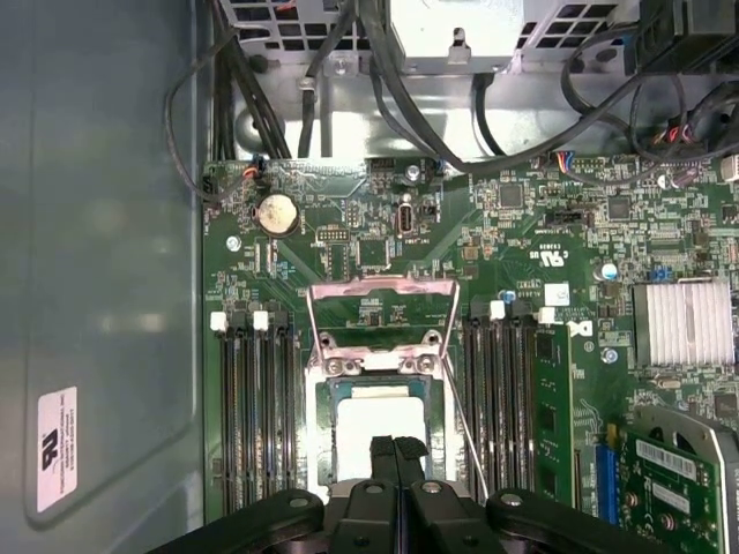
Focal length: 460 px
is pixel x=465, y=442 closer than 30 cm to the camera
Answer yes or no.
yes
Work out how far pixel x=222, y=484 is from the camera's viewpoint. Give it in cm. Leave out the unit.
23.0
distance pixel x=681, y=102 and pixel x=430, y=253
Give it in cm. Leave out the unit.
14.9
How far from the camera would you say pixel x=501, y=171 is? Give it in cm. Leave out the unit.
24.4
How far off is pixel x=196, y=354 from whoever took this picture? Give it in cm. Leave out the unit.
23.0
